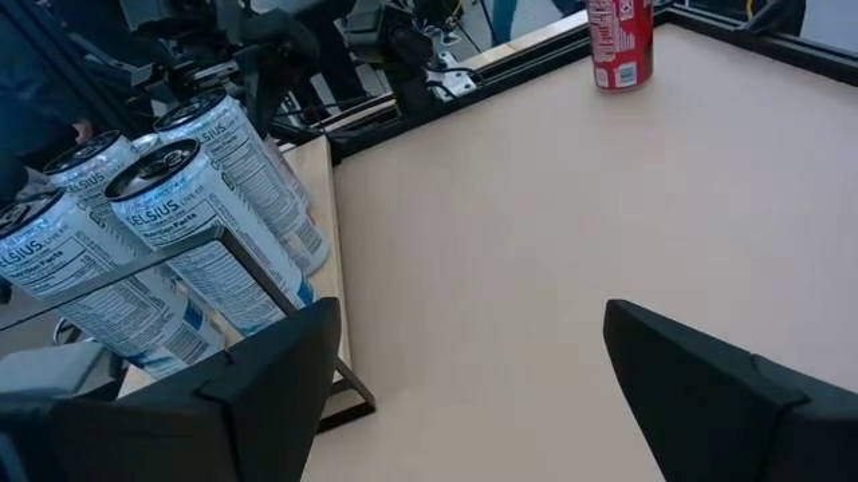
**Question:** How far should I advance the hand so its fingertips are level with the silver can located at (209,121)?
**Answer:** Approximately 20.3 cm.

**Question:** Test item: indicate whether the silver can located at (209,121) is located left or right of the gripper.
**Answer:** Should be left.

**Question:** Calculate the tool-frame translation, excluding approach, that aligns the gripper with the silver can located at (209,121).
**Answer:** You'd move 16.1 cm left and 3.3 cm up.

